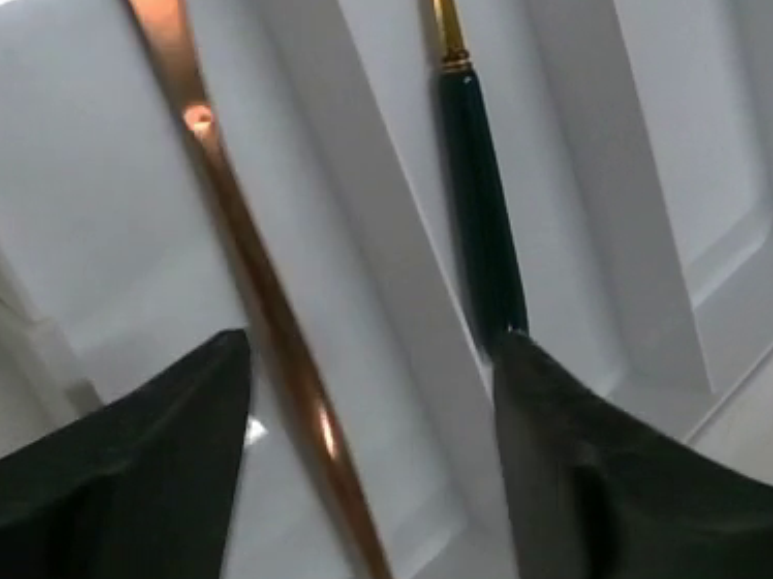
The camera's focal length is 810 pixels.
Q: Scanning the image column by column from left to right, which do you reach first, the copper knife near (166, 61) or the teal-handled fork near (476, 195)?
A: the copper knife
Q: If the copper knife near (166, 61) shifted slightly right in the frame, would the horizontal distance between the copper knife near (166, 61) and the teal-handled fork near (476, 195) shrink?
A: yes
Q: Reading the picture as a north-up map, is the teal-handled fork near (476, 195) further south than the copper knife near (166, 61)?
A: yes
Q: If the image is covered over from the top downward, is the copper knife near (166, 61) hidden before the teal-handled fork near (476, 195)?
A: yes
